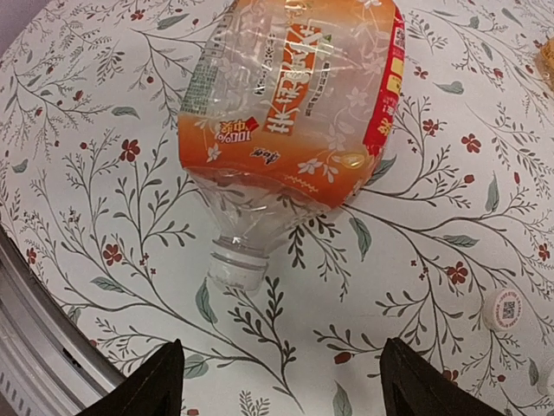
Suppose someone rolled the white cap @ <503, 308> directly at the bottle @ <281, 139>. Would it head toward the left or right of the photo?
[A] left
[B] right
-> A
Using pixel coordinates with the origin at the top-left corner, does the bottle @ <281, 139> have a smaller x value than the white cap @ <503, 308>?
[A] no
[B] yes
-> B
